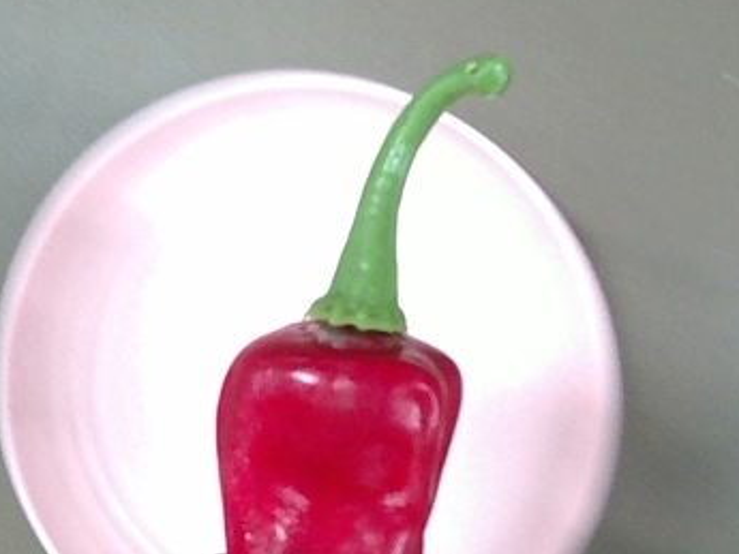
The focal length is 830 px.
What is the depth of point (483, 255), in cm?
26.8
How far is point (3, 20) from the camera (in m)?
0.29
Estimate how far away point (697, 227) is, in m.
0.27
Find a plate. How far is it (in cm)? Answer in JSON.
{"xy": [133, 334], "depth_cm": 28.2}
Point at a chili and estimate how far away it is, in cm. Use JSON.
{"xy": [337, 488], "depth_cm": 12.2}
